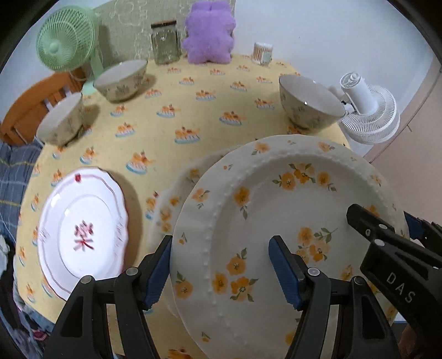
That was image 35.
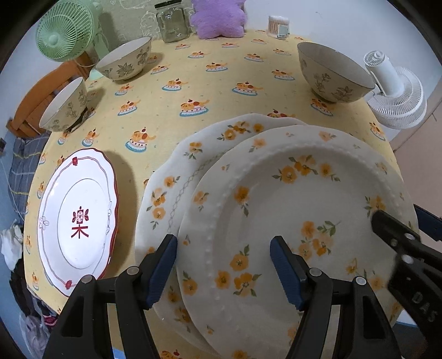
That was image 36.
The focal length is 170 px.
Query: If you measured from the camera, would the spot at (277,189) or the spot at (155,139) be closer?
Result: the spot at (277,189)
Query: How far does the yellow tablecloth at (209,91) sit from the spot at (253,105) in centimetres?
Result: 6.9 centimetres
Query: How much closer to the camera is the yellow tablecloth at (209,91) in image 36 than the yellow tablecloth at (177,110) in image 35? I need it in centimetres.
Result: 5.7 centimetres
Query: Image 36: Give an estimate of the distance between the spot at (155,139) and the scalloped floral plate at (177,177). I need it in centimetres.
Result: 9.5 centimetres
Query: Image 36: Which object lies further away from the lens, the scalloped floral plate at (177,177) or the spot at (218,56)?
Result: the spot at (218,56)
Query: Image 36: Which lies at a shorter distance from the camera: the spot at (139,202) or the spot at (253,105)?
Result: the spot at (139,202)
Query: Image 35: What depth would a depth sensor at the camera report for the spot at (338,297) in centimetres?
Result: 5.6 centimetres
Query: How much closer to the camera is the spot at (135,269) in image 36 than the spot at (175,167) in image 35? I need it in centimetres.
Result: 14.4 centimetres
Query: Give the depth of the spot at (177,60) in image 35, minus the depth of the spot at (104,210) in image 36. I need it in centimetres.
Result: 22.6 centimetres
